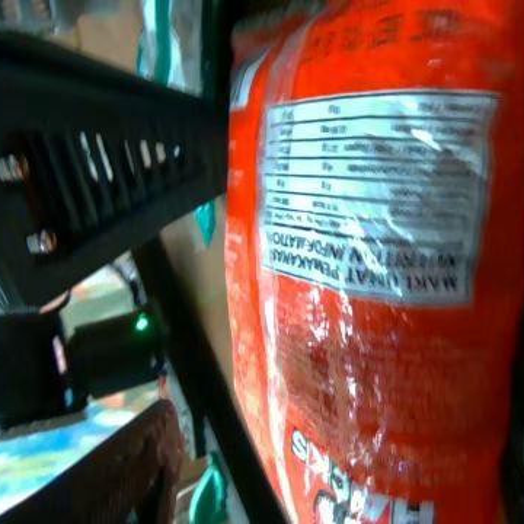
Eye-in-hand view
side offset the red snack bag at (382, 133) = 1 cm to the right.
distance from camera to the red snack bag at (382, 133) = 7 cm.
